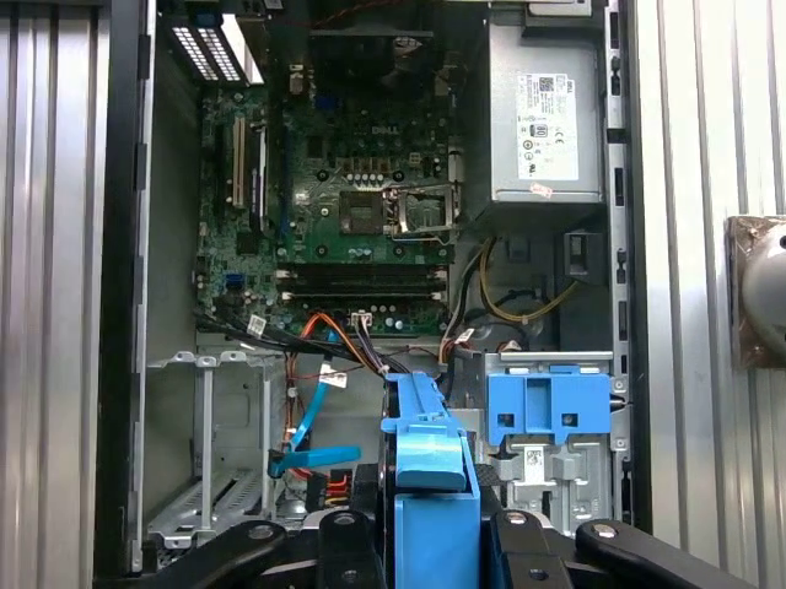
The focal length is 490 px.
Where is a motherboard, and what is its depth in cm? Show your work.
Position in the image: (357, 209)
Opposite edges: (200, 195), (455, 206)
Size in the image = √((455 − 200)² + (206 − 195)²) = 255 px
Physical size ≈ 24.7 cm
Depth = focal length × physical size ÷ size in the image = 490 × 24.7 ÷ 255 = 47.5 cm
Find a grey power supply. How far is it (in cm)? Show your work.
Position in the image: (547, 117)
Opposite edges: (532, 226), (535, 38)
Size in the image = √((535 − 532)² + (226 − 38)²) = 188 px
Physical size ≈ 13.8 cm
Depth = focal length × physical size ÷ size in the image = 490 × 13.8 ÷ 188 = 36.0 cm
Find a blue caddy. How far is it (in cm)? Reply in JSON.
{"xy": [549, 406], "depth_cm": 32.1}
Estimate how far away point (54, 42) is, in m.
0.50
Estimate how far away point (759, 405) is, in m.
0.50
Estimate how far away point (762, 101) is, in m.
0.52
